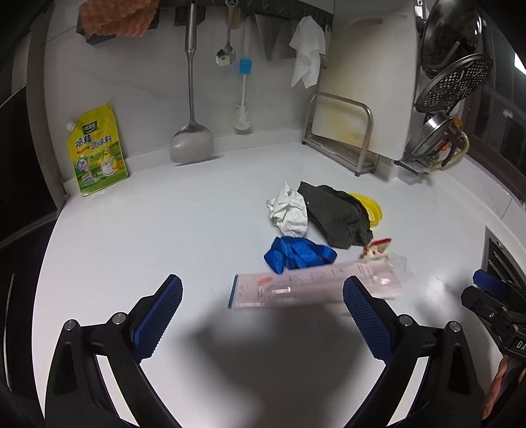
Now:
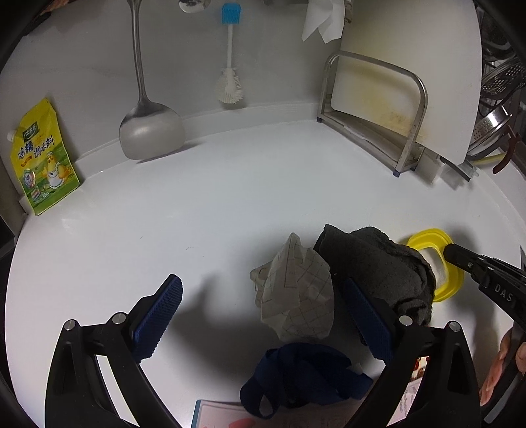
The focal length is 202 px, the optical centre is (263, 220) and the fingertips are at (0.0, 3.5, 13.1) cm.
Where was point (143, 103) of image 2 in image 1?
[192, 123]
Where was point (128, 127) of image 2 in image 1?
[179, 138]
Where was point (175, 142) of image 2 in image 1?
[206, 153]
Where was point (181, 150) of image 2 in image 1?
[208, 160]
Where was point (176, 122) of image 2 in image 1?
[210, 139]
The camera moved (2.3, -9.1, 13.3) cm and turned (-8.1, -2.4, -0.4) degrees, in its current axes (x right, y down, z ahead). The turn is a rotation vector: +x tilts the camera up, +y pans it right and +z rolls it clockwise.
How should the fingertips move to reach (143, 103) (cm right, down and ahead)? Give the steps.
In image 1: (192, 123)
Lens distortion: too large to triangulate
Estimated depth ≈ 18.2 cm
Right of the camera ≈ -14.5 cm
Down from the camera ≈ -14.1 cm
From the fingertips = (right, down, depth) − fingertips = (-14.5, -14.1, 18.2) − (0.0, 3.5, 13.1) = (-14.5, -17.6, 5.1) cm
Between the fingers? no
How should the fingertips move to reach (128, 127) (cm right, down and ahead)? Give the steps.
In image 1: (179, 138)
Lens distortion: too large to triangulate
Estimated depth ≈ 19.4 cm
Right of the camera ≈ -17.2 cm
Down from the camera ≈ -11.8 cm
From the fingertips = (right, down, depth) − fingertips = (-17.2, -11.8, 19.4) − (0.0, 3.5, 13.1) = (-17.2, -15.3, 6.3) cm
Between the fingers? no
